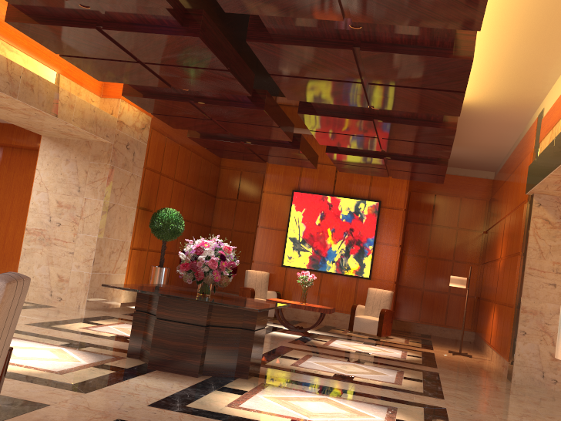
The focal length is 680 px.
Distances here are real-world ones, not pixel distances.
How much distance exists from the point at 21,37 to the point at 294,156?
5.75m

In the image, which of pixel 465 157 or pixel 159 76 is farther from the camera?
pixel 465 157

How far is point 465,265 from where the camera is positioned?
16.6 metres

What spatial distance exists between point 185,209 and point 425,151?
22.6 feet

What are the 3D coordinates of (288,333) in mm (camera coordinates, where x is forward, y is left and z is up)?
(12048, -144, -2167)

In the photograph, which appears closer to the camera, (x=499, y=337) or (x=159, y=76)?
(x=159, y=76)

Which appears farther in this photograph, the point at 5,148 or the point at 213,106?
the point at 5,148

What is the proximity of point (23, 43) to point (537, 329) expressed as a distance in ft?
26.6

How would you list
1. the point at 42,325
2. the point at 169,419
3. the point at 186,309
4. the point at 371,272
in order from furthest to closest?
the point at 371,272, the point at 42,325, the point at 186,309, the point at 169,419

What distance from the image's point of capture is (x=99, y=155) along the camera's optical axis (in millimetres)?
11287

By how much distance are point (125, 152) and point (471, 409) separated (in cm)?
729

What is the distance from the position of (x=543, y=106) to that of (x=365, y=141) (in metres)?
2.68

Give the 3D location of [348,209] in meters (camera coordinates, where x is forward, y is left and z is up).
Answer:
(15.05, -1.51, 0.03)

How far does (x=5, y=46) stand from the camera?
879 cm

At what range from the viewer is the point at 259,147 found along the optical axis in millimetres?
12823

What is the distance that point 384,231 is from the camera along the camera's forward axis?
14.9 meters

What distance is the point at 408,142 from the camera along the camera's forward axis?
33.7ft

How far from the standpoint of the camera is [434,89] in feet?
24.1

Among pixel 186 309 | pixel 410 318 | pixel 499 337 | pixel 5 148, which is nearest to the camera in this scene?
pixel 186 309

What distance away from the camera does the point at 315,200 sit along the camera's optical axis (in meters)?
15.2

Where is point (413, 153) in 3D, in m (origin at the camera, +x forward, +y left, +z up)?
(11.13, -2.17, 0.93)

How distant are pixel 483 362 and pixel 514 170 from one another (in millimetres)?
3545

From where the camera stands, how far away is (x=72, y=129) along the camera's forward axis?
10.3m
